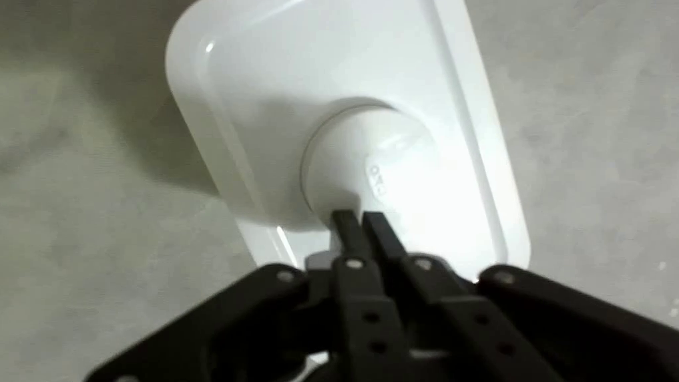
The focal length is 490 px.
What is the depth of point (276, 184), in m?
0.19
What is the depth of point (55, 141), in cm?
32.2
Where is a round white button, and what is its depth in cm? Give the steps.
Location: (362, 146)
Edge pixels: (302, 167), (438, 157)
Size in the image = sqrt((438 - 302)^2 + (167 - 157)^2) = 136 px
Physical size ≈ 5.0 cm
Distance from the camera = focal length * physical size / size in the image = 490 * 5.0 / 136 = 18.0 cm
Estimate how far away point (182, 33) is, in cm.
16.8
